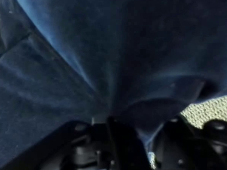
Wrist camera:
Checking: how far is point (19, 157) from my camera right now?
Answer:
Somewhere near 9.9cm.
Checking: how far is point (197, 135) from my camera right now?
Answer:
Somewhere near 11.9cm.
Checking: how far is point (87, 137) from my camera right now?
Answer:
Somewhere near 11.6cm.
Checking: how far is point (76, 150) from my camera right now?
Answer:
Somewhere near 11.1cm.
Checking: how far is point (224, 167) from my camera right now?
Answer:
Somewhere near 9.5cm.
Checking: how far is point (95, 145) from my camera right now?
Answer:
Somewhere near 12.1cm.
